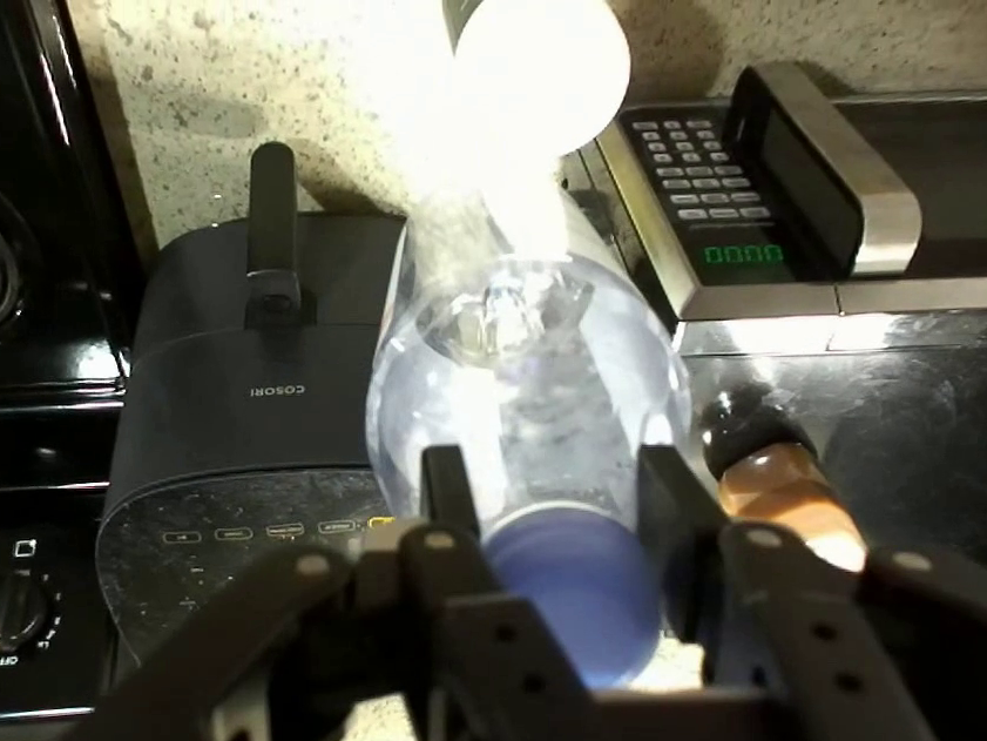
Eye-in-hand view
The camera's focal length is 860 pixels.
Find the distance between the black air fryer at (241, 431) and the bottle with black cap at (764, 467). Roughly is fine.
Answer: 0.32 meters.
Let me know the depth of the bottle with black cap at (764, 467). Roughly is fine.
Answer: 0.52 meters.
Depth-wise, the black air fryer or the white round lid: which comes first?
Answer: The white round lid.
